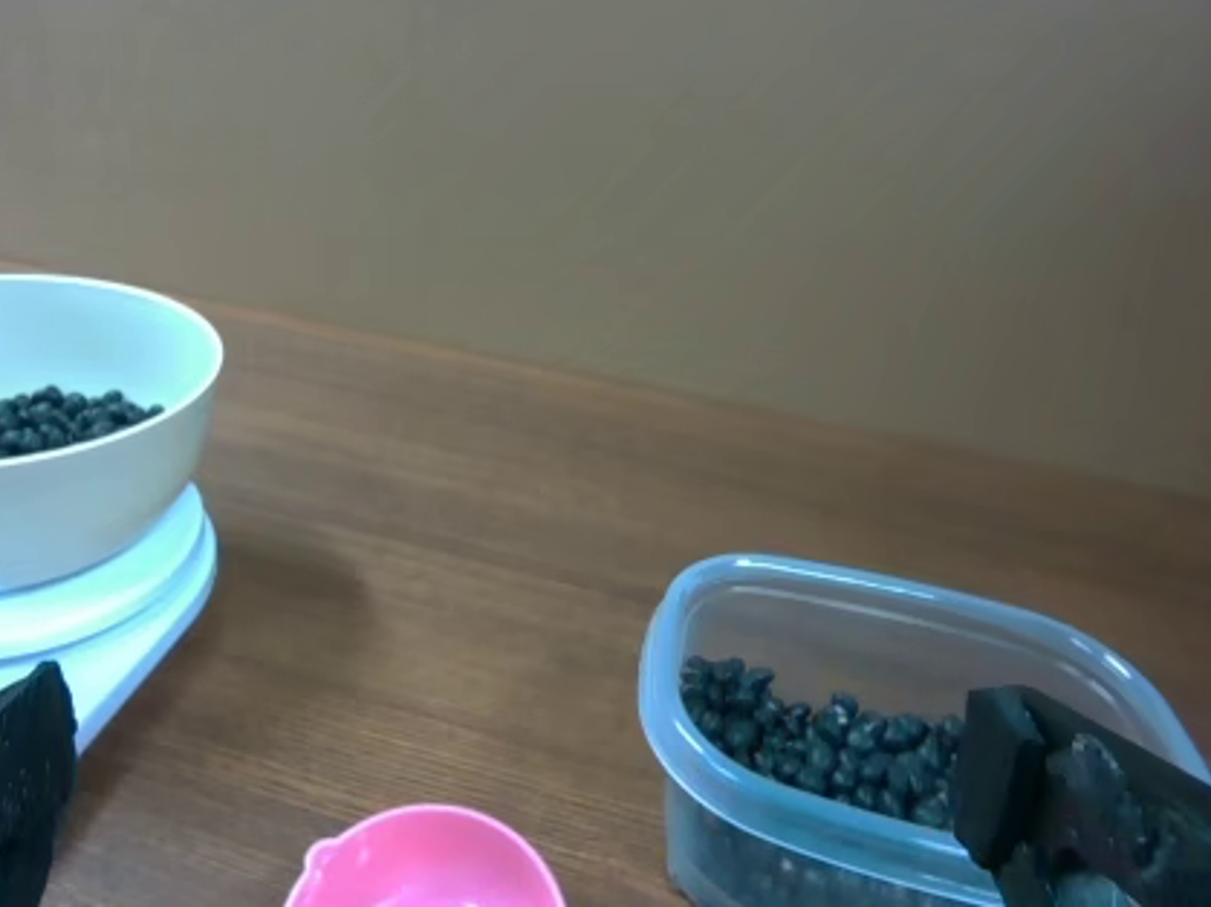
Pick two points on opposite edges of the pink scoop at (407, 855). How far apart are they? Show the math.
Physical size ~ 6.2 cm
Edge pixels: (307, 855), (539, 855)
Size in pixels = 539 - 307 = 232 px
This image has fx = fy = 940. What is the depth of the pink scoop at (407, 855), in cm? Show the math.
Depth = focal length * physical size / size in pixels = 940 * 6.2 / 232 = 25.1 cm
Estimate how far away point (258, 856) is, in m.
0.287
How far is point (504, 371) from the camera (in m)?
0.631
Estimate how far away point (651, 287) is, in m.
0.602
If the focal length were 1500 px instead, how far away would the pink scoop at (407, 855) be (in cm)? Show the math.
Depth = focal length * physical size / size in pixels = 1500 * 6.2 / 232 = 40.1 cm
